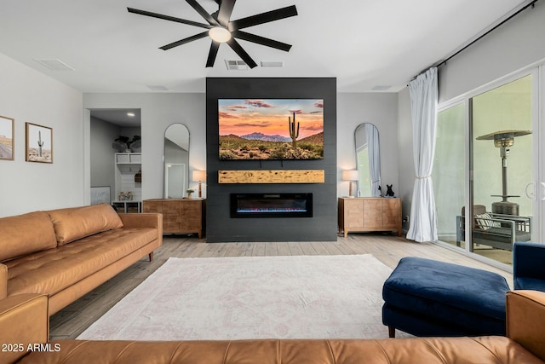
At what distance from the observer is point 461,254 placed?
355 centimetres

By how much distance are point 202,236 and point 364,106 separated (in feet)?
13.9

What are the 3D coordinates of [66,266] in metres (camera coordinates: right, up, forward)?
(-1.53, -0.63, 1.84)

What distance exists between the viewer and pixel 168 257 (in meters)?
3.43

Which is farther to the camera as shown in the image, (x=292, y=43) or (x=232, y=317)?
(x=292, y=43)

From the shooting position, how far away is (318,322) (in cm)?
178

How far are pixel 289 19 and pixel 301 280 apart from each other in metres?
2.87

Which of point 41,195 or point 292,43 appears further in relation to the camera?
point 41,195

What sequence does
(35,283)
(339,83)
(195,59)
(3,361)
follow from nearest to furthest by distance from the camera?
(3,361) → (35,283) → (195,59) → (339,83)

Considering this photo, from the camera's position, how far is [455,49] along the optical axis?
3.45 m

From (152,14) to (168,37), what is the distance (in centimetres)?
105

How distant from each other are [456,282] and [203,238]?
4036 mm

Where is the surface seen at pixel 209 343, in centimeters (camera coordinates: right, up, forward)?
(-23, -59, 90)

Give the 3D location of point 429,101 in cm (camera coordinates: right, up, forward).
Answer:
(255, 130, 401)

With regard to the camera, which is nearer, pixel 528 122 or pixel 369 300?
pixel 369 300

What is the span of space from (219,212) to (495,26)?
176 inches

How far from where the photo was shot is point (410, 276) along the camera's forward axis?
62.4 inches

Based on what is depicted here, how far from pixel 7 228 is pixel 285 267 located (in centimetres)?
257

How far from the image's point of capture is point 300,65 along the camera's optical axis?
3.89 m

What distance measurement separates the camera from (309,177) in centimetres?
429

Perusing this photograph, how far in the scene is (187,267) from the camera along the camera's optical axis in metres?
2.99

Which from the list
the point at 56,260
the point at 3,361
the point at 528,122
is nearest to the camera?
the point at 3,361

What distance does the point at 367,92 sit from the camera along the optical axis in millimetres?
5184
